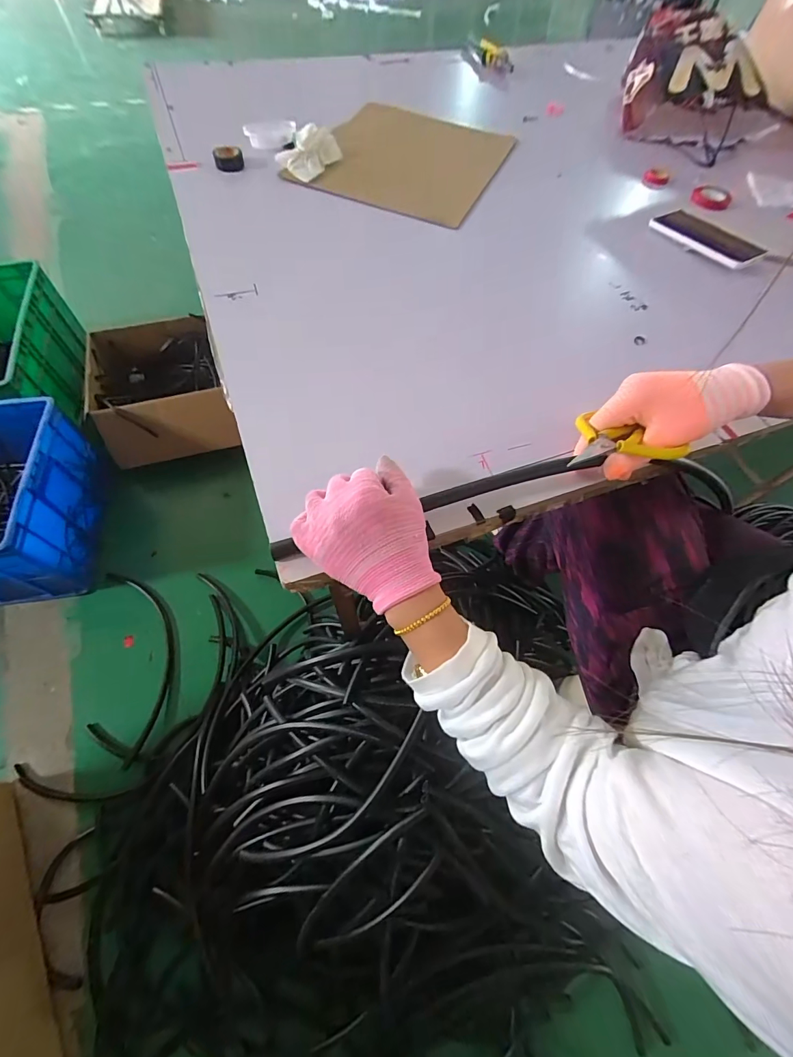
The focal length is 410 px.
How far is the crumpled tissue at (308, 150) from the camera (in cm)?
66.0
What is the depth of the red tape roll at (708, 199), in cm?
71.0
